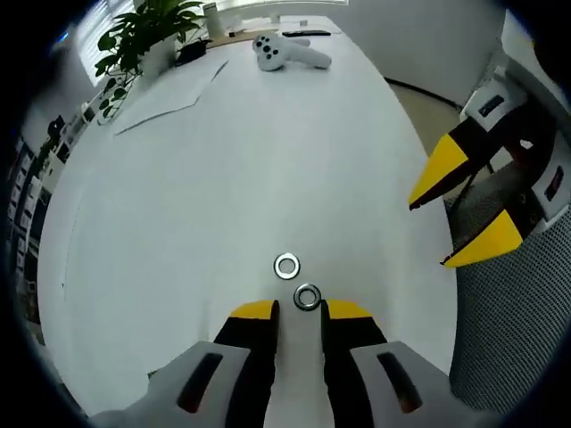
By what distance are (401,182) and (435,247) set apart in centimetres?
7.2

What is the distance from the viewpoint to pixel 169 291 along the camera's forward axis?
13.0 centimetres

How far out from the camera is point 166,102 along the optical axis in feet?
0.85

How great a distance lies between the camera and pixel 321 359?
0.11 metres

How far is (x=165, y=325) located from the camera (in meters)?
0.12

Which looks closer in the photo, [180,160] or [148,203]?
[148,203]

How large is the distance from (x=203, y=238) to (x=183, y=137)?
15.3 centimetres

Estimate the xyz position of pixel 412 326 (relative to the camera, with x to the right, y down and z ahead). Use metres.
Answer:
(0.095, 0.089, 0.111)

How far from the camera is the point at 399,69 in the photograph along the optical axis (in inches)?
55.27

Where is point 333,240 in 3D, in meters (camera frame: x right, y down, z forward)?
(0.029, 0.018, 0.144)

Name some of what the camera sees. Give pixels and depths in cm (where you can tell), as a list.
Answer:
- white game controller (287, 53)
- white table (178, 178): 17.6 cm
- potted plant (143, 31)

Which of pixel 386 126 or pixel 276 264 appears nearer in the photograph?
pixel 276 264

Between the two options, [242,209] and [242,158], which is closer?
[242,209]

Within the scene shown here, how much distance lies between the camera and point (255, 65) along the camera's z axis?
0.932 feet

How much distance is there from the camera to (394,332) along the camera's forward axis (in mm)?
112

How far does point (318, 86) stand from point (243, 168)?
18.1 cm

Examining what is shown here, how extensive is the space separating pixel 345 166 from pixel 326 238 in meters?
0.07

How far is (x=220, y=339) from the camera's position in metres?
0.06
